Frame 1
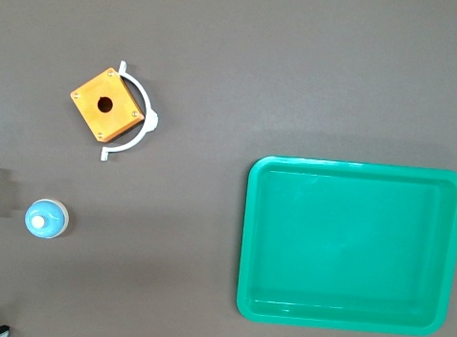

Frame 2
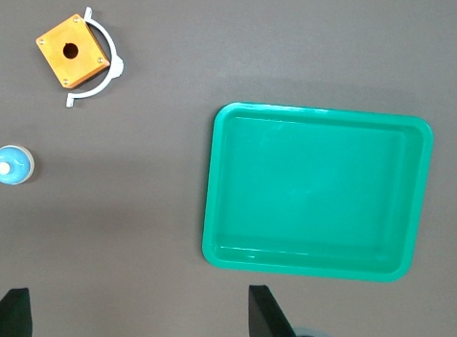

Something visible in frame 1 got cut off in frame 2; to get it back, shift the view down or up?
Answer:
up
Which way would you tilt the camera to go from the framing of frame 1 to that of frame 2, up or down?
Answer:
down
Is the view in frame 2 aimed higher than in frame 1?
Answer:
no
